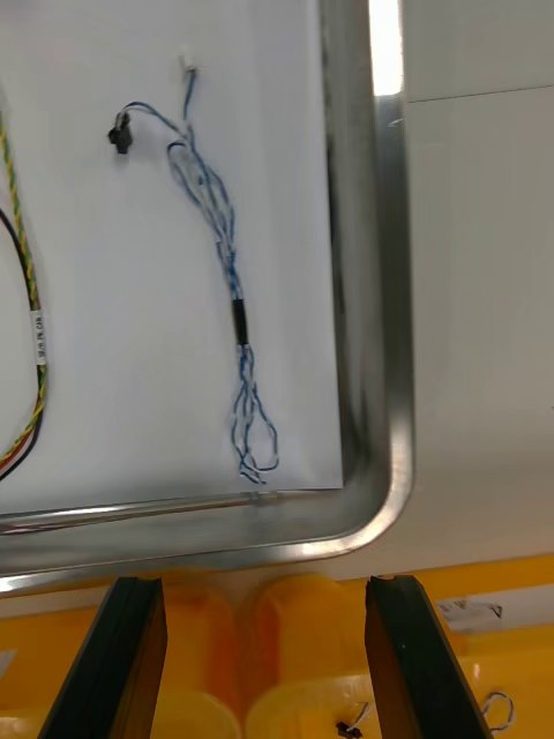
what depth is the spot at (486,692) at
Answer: 26.4 centimeters
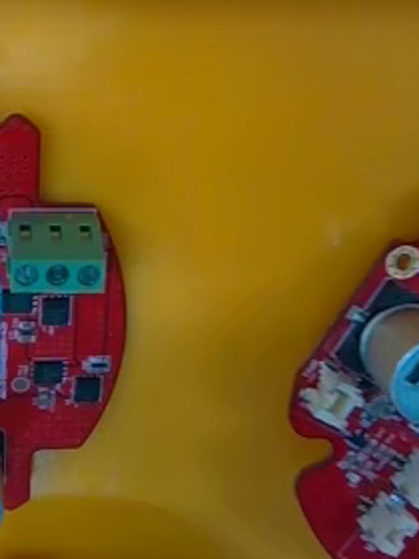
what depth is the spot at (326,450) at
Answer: 16.6 centimeters
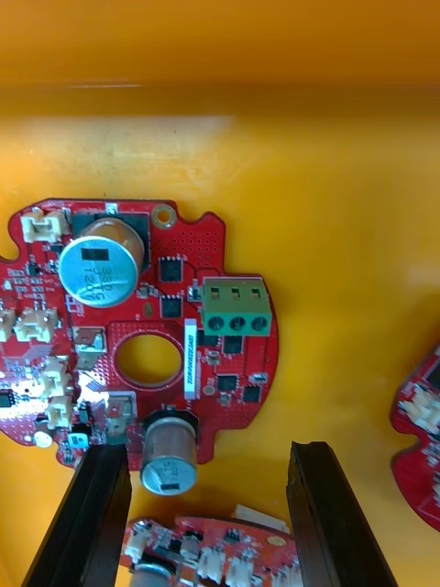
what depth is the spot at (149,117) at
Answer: 8.2 centimeters
